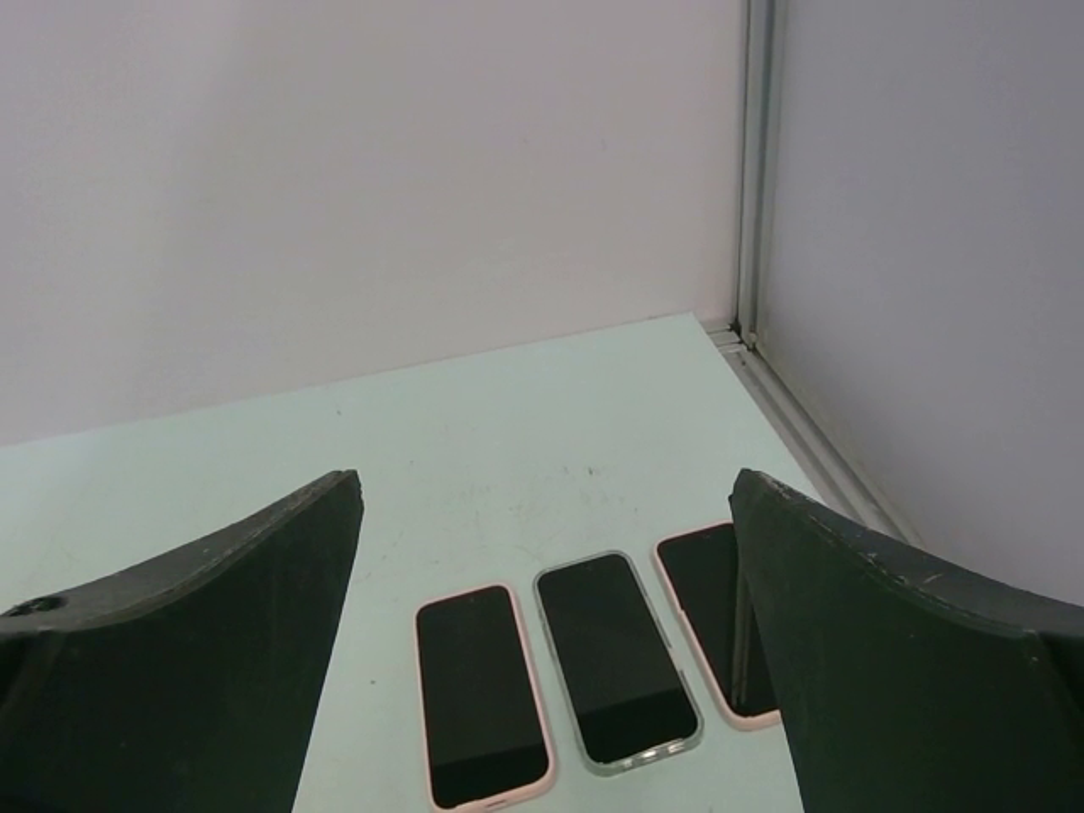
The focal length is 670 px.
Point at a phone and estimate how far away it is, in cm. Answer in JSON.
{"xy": [486, 737], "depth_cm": 39.9}
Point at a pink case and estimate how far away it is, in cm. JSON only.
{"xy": [536, 788], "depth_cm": 37.5}
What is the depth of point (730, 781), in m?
0.37
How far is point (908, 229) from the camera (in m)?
0.47
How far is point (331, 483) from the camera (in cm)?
13.4
